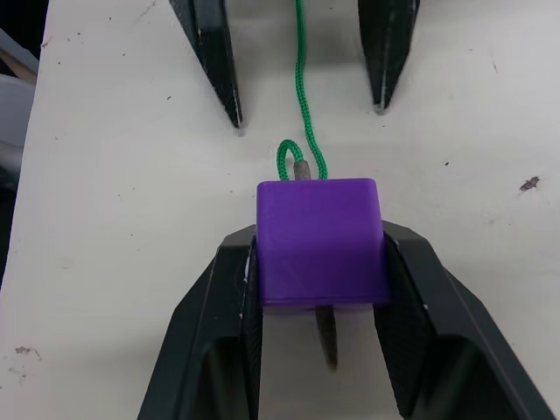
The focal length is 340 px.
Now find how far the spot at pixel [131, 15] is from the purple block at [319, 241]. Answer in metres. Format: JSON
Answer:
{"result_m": 0.125}
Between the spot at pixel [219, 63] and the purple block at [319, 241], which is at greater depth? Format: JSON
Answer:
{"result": "spot at pixel [219, 63]"}
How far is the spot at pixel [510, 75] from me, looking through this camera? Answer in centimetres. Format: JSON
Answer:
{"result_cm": 11.9}
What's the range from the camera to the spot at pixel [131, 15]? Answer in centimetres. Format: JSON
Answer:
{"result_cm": 13.7}
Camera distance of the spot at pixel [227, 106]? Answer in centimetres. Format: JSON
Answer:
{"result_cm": 10.8}
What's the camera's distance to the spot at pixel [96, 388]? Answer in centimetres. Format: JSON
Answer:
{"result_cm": 9.0}
